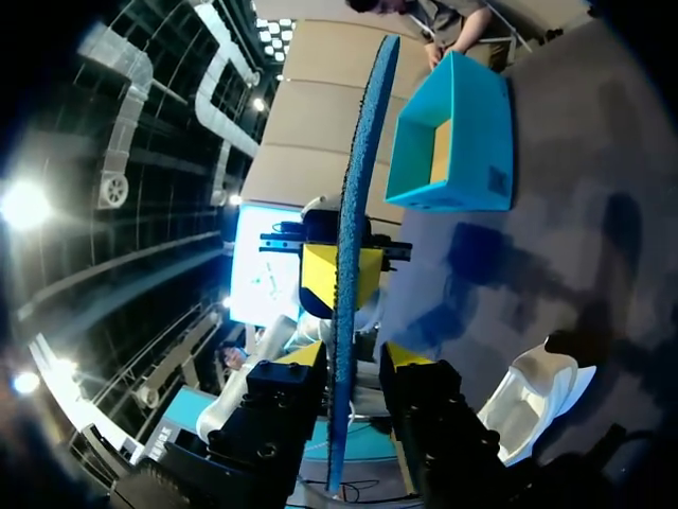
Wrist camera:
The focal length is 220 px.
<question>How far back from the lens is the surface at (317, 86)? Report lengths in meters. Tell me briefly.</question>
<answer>I'd say 1.78 meters.</answer>
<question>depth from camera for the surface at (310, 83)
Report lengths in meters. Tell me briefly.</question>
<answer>Depth: 1.77 meters.</answer>
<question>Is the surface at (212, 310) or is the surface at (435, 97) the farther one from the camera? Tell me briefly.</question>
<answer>Looks like the surface at (212, 310).</answer>
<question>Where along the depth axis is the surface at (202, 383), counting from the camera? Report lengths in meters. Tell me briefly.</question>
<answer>5.02 meters, roughly.</answer>
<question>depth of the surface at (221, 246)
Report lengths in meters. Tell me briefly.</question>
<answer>It's roughly 5.71 meters from the lens.</answer>
